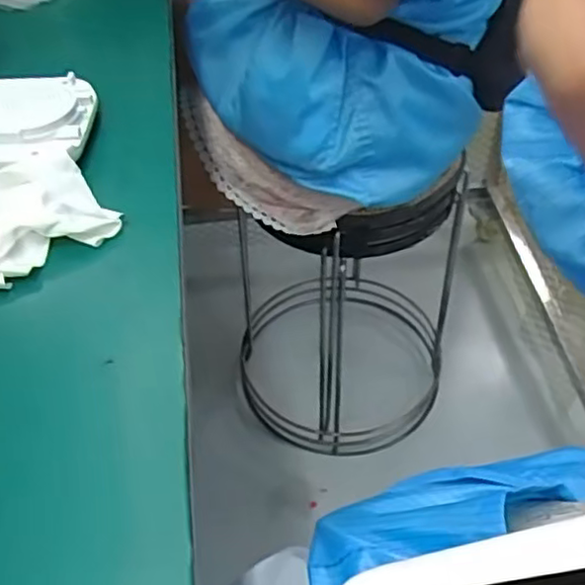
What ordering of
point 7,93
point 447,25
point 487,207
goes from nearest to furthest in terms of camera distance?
point 7,93, point 447,25, point 487,207

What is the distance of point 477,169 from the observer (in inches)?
57.11

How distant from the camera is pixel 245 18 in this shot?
706mm

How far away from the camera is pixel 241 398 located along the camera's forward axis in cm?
119.4

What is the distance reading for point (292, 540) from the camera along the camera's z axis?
104.4 cm

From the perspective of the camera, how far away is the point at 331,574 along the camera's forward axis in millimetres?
369

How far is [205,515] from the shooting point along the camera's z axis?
104.5 cm

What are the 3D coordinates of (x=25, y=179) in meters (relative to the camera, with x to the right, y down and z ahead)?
(-0.152, -0.064, 0.385)

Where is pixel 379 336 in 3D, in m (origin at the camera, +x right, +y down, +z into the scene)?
(0.172, 0.087, 1.321)

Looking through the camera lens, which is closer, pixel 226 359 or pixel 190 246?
pixel 226 359

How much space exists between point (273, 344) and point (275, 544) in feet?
1.335

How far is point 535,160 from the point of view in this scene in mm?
244

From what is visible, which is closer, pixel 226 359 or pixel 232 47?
pixel 232 47

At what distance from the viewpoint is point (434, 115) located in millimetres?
698

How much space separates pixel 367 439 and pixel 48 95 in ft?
2.827

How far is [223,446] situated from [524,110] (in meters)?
0.960

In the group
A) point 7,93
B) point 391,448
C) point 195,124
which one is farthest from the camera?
point 391,448

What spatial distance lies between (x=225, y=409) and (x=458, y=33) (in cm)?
73.1

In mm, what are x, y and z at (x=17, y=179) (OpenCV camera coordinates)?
(-156, -64, 384)

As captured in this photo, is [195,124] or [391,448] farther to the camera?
[391,448]

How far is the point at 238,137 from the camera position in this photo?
0.726 m

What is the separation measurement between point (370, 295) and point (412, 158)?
0.665 metres

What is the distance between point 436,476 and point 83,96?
347 mm
